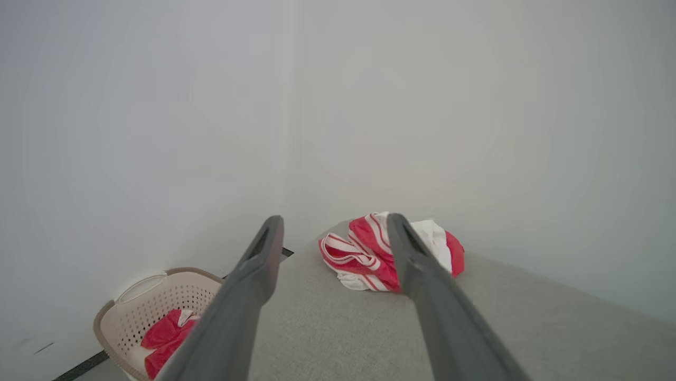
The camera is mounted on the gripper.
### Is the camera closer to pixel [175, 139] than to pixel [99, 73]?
No

